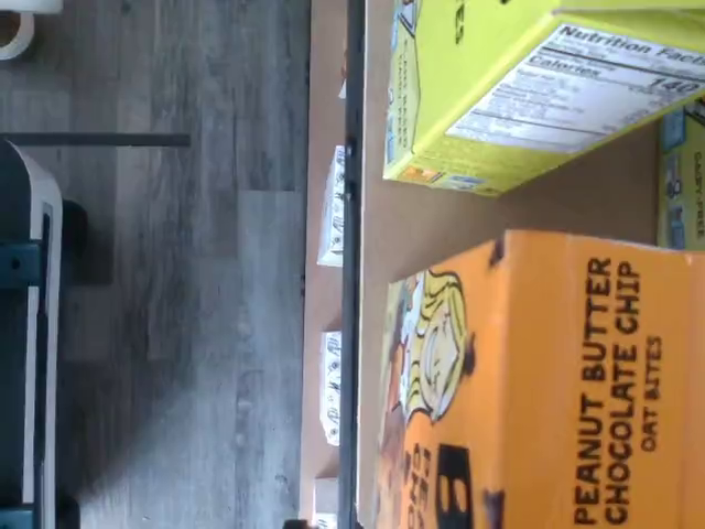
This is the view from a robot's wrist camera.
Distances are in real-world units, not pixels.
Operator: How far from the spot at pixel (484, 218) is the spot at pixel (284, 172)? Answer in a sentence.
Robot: The straight-line distance between the spot at pixel (284, 172) and the spot at pixel (484, 218) is 30.1 in.
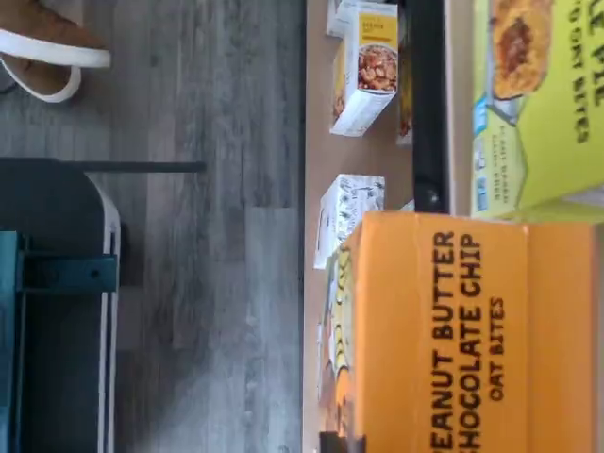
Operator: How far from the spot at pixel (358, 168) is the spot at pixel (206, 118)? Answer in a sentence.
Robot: The straight-line distance between the spot at pixel (206, 118) and the spot at pixel (358, 168) is 11.7 in.
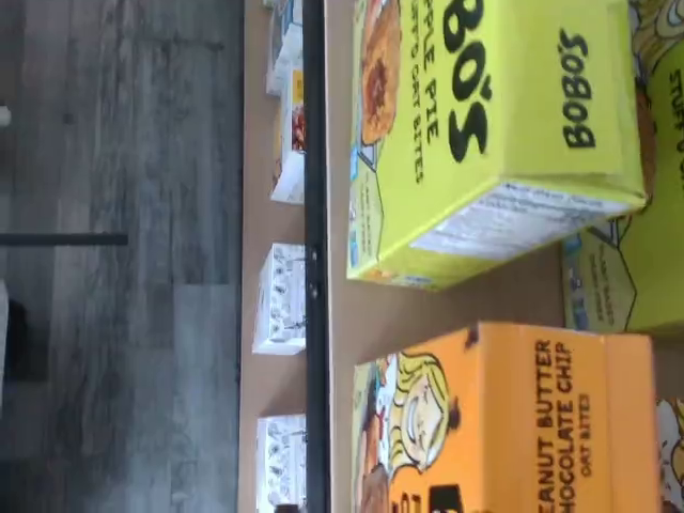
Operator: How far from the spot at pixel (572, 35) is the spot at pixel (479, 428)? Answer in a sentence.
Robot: The straight-line distance between the spot at pixel (479, 428) and the spot at pixel (572, 35) is 4.5 in.
